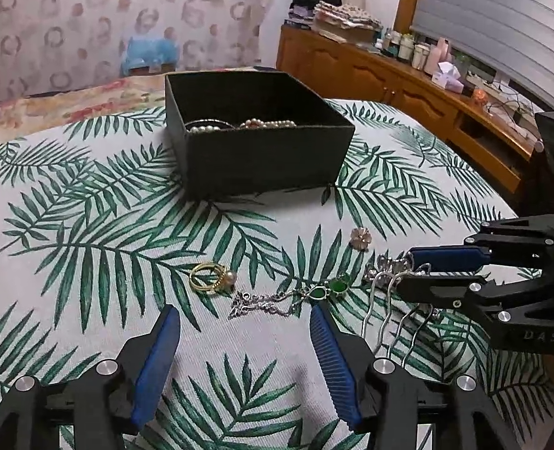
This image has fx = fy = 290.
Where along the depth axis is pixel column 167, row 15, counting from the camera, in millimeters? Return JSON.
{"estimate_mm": 1492}
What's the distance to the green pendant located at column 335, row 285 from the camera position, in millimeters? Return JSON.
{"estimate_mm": 169}
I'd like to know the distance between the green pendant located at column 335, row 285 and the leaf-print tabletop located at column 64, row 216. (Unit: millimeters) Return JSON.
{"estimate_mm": 191}
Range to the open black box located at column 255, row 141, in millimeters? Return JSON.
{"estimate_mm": 186}
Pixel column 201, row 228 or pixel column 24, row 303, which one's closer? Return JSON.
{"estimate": "pixel column 24, row 303"}
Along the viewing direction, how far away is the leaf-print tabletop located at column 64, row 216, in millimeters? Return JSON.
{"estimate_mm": 171}
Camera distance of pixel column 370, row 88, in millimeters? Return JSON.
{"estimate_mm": 1425}
